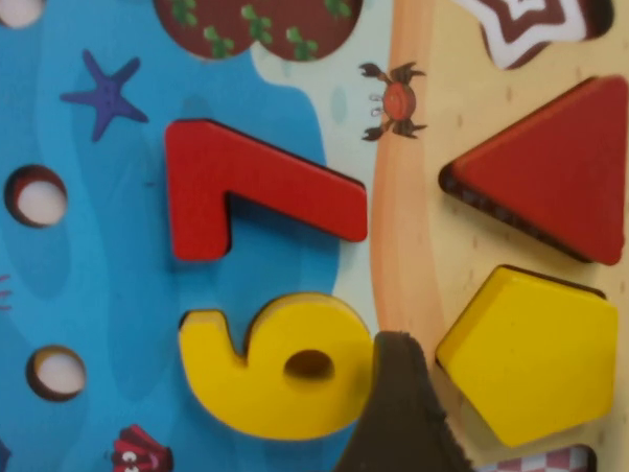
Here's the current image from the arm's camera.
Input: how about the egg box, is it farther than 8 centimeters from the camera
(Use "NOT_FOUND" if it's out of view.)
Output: NOT_FOUND
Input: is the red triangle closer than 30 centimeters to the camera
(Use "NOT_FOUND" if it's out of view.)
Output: yes
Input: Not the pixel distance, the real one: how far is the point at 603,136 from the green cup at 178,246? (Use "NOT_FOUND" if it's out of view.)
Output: NOT_FOUND
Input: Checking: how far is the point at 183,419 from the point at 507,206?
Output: ~7.9 centimeters
